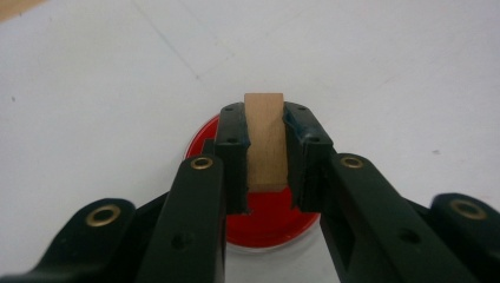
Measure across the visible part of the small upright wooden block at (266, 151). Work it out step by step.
Physical size ≈ 4.2 cm
Edge pixels: (264, 94), (268, 191)
Size in pixels = √((268 - 264)² + (191 - 94)²) = 97 px
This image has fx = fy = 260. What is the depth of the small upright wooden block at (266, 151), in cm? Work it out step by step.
Distance = focal length · physical size / size in pixels = 260 · 4.2 / 97 = 11.3 cm
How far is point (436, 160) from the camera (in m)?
0.142
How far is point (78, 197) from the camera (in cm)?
14.6
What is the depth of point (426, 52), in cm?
17.1
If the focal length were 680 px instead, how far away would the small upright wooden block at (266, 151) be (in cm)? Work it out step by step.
Distance = focal length · physical size / size in pixels = 680 · 4.2 / 97 = 29.4 cm
